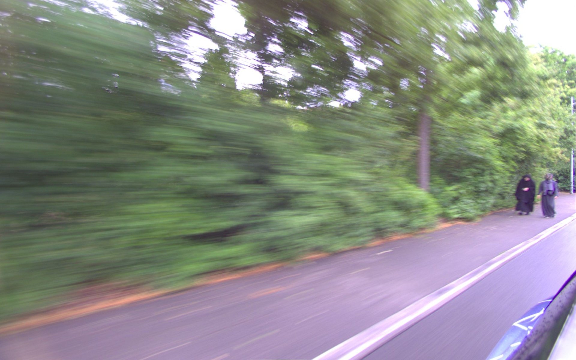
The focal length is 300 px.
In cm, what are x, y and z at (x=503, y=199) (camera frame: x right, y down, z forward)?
(892, 91, 1212)

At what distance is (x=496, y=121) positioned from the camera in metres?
10.6

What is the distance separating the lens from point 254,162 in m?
4.04

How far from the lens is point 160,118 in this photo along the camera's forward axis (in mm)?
3359

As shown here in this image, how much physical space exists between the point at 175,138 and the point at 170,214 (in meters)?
0.91

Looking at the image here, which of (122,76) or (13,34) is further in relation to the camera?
(122,76)

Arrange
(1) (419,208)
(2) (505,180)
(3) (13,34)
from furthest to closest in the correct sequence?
(2) (505,180) → (1) (419,208) → (3) (13,34)

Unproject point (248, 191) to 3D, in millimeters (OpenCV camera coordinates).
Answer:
(-480, 193, 4048)

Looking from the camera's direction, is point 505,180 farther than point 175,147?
Yes

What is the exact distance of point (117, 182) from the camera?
10.8 ft

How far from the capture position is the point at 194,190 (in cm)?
369

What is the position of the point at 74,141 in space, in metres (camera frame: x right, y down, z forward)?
(-2.09, -0.34, 2.97)

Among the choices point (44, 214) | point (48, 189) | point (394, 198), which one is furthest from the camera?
point (394, 198)

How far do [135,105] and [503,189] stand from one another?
14.1m

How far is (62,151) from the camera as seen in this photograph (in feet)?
9.39

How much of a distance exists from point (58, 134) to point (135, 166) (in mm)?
751

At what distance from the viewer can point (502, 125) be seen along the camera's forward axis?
9.98m

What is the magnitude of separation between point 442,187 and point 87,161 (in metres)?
10.3

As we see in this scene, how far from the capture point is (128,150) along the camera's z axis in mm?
3406

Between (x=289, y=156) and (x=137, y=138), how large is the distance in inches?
79.9

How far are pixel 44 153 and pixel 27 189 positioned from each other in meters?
0.48

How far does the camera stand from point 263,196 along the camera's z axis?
14.3 ft

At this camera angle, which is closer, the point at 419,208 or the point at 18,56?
the point at 18,56
